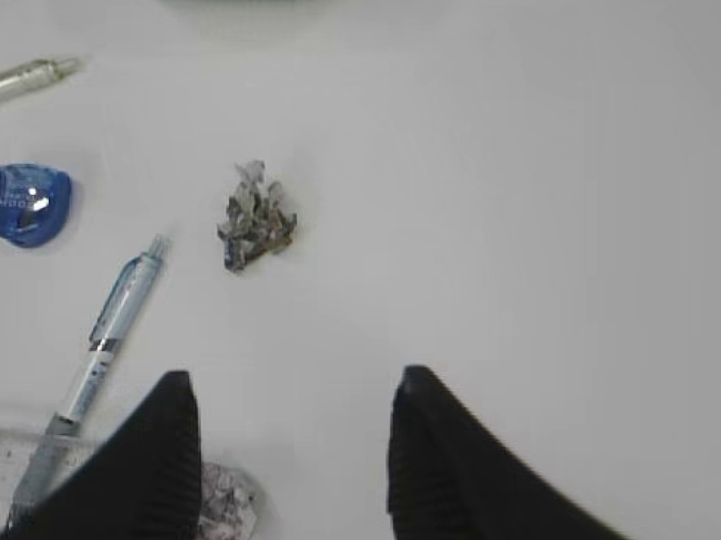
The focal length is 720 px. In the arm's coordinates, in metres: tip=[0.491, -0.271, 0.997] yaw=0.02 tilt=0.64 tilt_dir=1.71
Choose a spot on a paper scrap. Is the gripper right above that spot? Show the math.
Paper scrap: pixel (222, 505)
Where the gripper would land: (321, 388)
Offset right in the image ~ -0.042 m
Offset up in the image ~ -0.047 m
Image right, in the arm's axes = (cos(yaw), sin(yaw)) = (cos(0.02), sin(0.02)) = (1.000, 0.020)
Image up, in the arm's axes = (-sin(yaw), cos(yaw)) = (-0.020, 1.000)
Move = offset right * image right + offset up * image up = -0.042 * (1.000, 0.020) + (-0.047) * (-0.020, 1.000) = (-0.041, -0.048) m
New position = tip + move = (0.491, -0.271) + (-0.041, -0.048) = (0.450, -0.319) m
Length of the move = sqrt((-0.041)**2 + (-0.048)**2) = 0.063 m
Lined up (within 0.02 m)? 0.063 >= 0.02, so no
